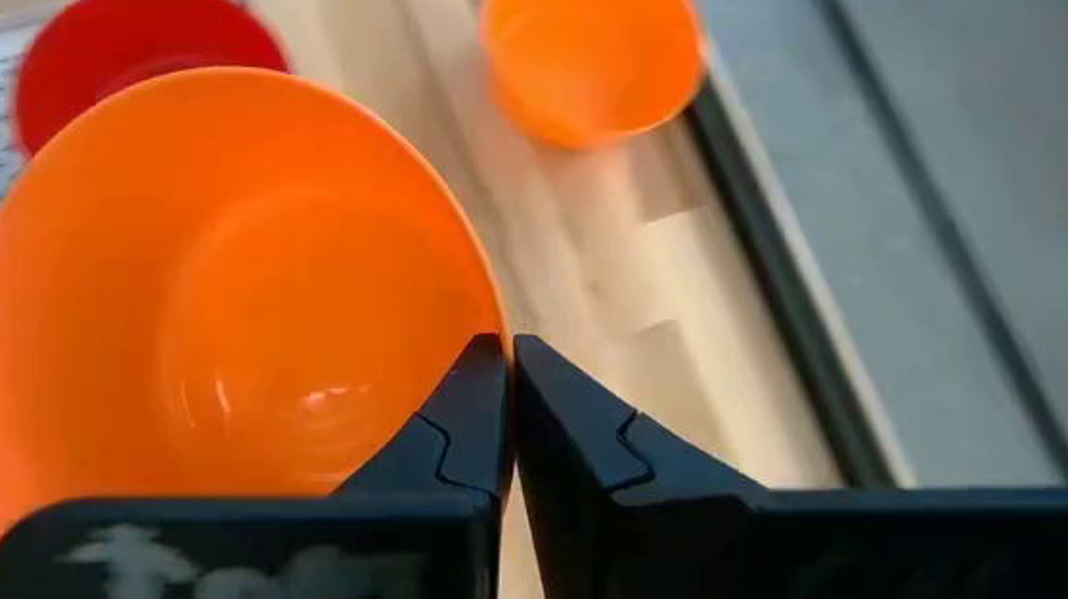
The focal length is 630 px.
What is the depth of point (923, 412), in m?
1.323
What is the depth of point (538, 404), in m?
0.082
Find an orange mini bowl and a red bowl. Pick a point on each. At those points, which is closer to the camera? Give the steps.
Orange mini bowl: pixel (230, 293), depth ≈ 16.1 cm
Red bowl: pixel (142, 29), depth ≈ 29.7 cm
Depths: 16.1 < 29.7
Closer to the camera: orange mini bowl
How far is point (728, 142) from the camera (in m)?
0.358
